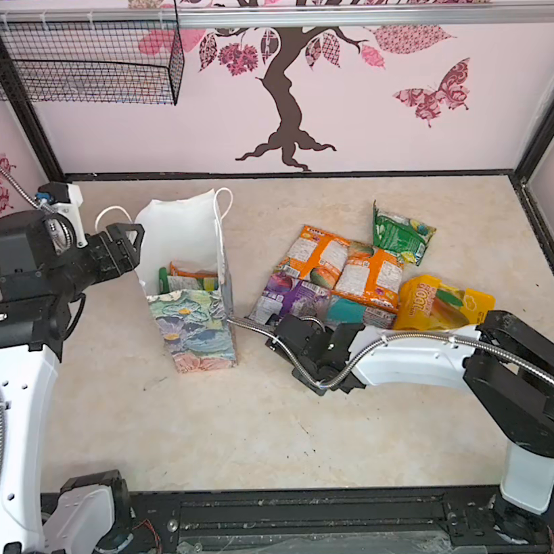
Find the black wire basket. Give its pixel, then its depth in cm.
(141, 65), 83.0 cm
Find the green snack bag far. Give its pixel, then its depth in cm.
(408, 239), 105.7 cm
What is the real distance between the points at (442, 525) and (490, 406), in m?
0.388
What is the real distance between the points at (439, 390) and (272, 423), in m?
0.310
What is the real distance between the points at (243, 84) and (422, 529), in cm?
89.8
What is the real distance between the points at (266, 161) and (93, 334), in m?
0.574
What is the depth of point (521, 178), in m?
1.266
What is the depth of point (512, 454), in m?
0.577
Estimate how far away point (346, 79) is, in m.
1.085
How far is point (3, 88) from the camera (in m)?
1.013
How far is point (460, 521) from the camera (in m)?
0.750
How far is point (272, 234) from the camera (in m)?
1.113
